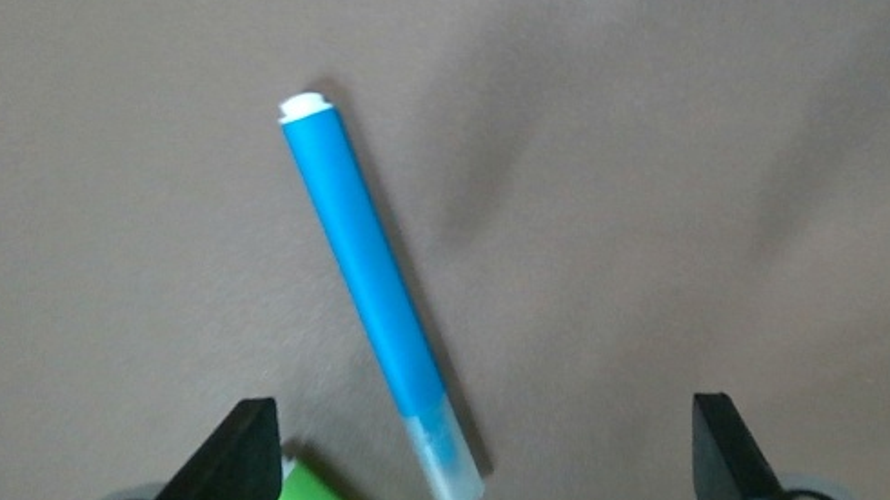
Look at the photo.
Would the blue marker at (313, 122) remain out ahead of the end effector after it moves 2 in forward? nope
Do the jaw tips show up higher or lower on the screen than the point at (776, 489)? higher
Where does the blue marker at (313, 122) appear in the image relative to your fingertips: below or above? above
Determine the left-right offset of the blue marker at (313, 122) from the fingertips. 49 mm left
